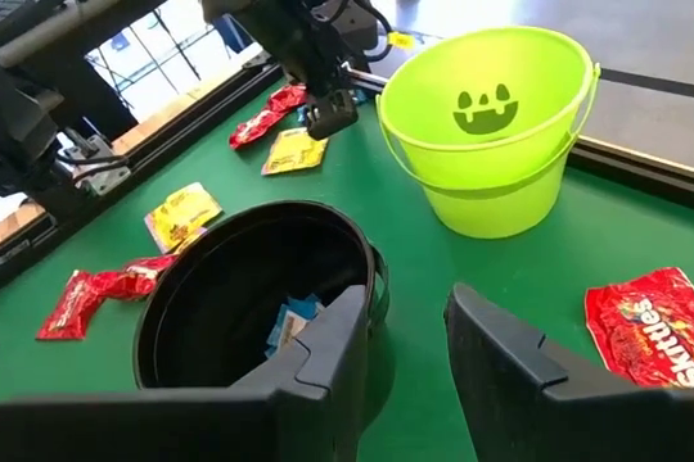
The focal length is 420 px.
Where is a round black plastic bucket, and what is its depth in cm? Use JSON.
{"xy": [288, 249], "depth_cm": 30.6}
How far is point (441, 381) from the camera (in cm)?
29.0
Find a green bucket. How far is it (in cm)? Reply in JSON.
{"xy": [505, 146], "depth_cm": 25.4}
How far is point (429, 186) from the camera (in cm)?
30.7
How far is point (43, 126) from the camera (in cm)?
48.1
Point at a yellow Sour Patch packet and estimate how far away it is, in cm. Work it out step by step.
Location: (190, 207)
Edge pixels: (155, 239), (207, 194)
Span in the image = sqrt((207 - 155)**2 + (239 - 194)**2) = 69 px
Physical span ~ 7.9 cm
Distance = focal length * physical span / span in the image = 420 * 7.9 / 69 = 48.1 cm
